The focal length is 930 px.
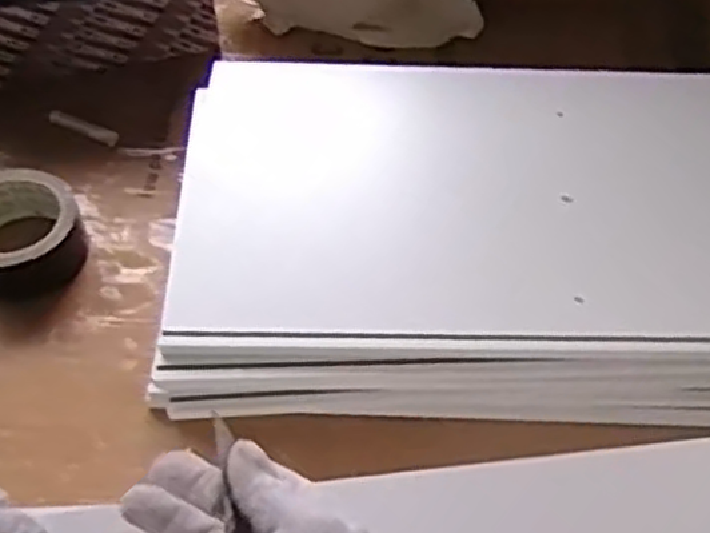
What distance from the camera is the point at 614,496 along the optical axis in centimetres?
48.6

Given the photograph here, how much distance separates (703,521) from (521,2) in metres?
0.55

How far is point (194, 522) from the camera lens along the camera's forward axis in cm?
44.6

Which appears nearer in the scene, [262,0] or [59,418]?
[59,418]

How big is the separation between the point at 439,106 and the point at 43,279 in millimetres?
335

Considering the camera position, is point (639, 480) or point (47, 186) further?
point (47, 186)

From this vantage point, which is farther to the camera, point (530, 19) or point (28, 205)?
point (530, 19)

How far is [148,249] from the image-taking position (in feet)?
2.55

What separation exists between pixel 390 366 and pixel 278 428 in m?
0.09

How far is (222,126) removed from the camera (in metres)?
0.74

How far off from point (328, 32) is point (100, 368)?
38.5 centimetres

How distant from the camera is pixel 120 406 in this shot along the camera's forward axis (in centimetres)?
69.9

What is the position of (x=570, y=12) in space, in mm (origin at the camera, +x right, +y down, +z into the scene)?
(209, -246, 879)

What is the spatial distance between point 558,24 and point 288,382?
0.46 metres

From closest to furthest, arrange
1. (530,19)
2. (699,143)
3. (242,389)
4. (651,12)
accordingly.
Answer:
(242,389), (699,143), (530,19), (651,12)

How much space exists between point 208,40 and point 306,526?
22.71 inches

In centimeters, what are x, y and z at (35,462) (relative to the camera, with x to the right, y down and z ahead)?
(-22.5, 13.9, 68.6)

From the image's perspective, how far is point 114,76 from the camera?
869mm

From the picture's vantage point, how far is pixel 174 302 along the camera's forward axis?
670 mm

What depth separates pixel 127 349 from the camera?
0.72m

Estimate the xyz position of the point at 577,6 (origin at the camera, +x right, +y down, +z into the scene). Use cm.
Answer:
(21.5, -25.1, 87.5)

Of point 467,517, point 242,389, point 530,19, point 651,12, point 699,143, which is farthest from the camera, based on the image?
point 651,12

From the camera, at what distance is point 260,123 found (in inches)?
29.12
